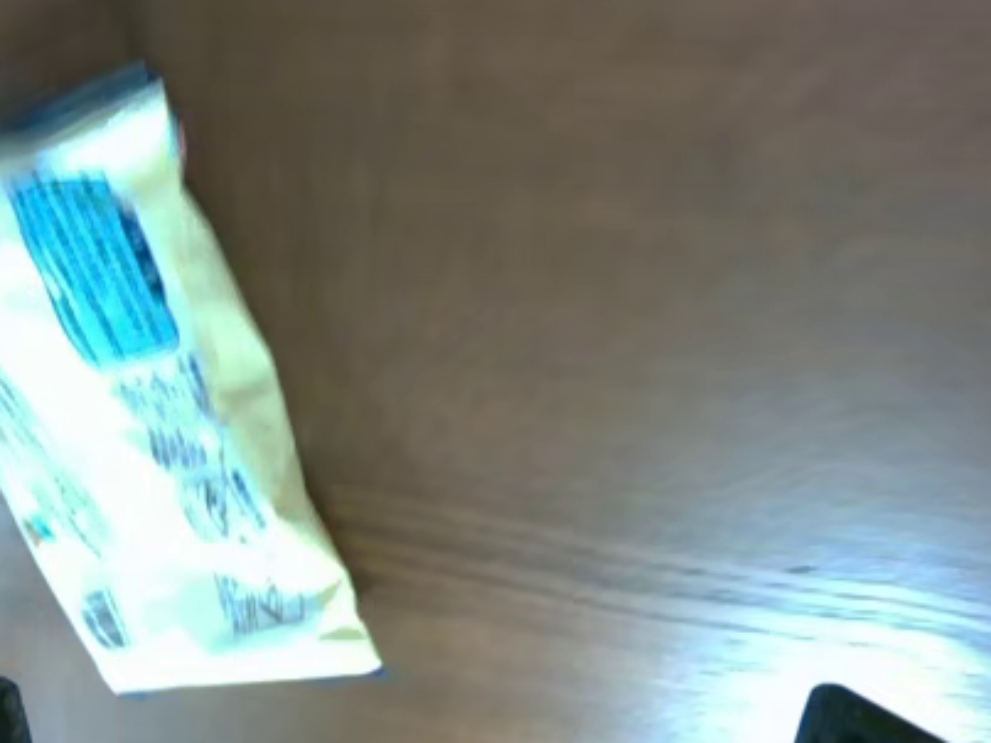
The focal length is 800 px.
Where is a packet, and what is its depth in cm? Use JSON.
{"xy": [52, 249], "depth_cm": 24.2}
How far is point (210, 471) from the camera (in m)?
0.272
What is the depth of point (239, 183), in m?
0.272
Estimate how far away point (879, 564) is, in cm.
26.8
